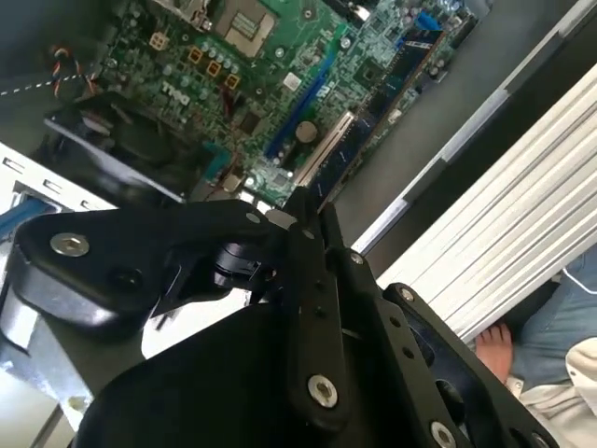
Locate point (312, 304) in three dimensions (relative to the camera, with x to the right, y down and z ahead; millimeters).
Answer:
(3, 18, 83)

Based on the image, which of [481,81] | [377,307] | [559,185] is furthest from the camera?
[559,185]

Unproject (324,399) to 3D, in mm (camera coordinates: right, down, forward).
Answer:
(4, 29, 61)

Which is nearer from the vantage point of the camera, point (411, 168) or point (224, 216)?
point (224, 216)

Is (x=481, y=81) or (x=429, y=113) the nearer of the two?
(x=481, y=81)

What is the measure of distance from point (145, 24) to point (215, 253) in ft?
0.963

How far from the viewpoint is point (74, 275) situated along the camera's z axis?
6.5cm

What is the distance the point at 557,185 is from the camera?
400mm

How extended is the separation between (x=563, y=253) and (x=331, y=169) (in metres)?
0.439

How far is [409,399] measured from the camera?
0.067 metres

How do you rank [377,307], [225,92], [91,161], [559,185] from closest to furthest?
1. [377,307]
2. [91,161]
3. [225,92]
4. [559,185]

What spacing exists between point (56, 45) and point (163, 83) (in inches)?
3.52

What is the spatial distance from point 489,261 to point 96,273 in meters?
0.464

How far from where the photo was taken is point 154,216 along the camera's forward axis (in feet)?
0.297

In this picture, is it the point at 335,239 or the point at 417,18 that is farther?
the point at 417,18

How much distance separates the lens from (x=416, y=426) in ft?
0.205

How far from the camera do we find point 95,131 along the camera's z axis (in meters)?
0.236

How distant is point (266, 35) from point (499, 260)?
365 mm

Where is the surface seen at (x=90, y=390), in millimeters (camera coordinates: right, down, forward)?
(-34, 27, 60)

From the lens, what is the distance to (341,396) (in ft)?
0.208

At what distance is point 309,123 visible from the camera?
0.346 meters

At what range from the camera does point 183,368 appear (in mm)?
63

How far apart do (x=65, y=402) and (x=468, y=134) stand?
0.684ft
